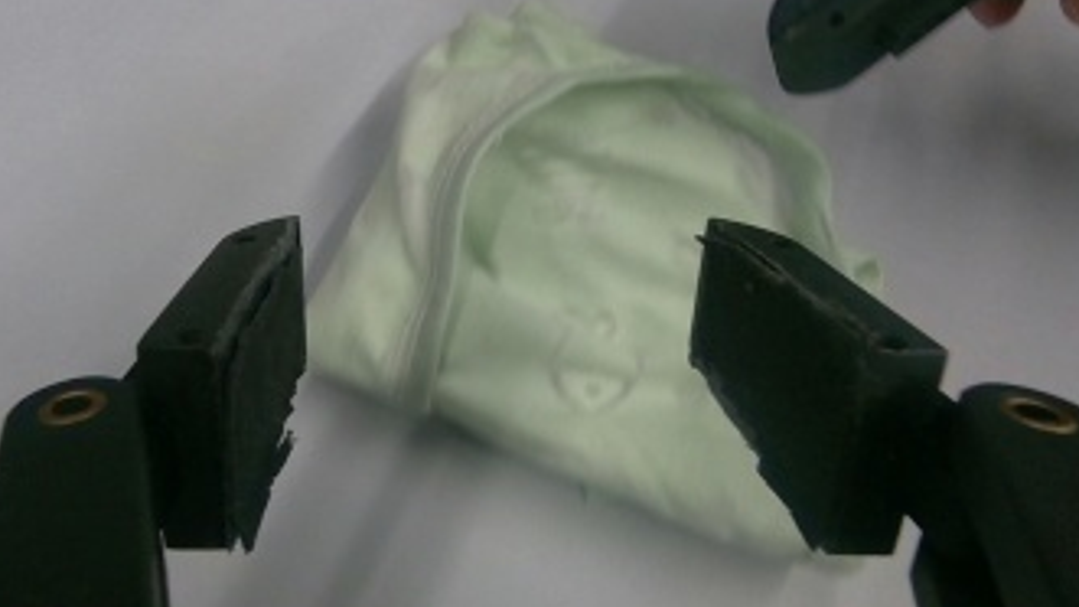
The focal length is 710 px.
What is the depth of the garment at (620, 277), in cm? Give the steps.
True size ≈ 10.0 cm
Opposite edges: (541, 465), (705, 81)
Apparent size = √((705 − 541)² + (465 − 81)²) = 418 px
Distance from the camera = focal length × true size / apparent size = 710 × 10.0 / 418 = 17.0 cm
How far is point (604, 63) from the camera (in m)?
0.17
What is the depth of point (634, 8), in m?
0.26
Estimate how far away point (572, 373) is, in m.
0.16
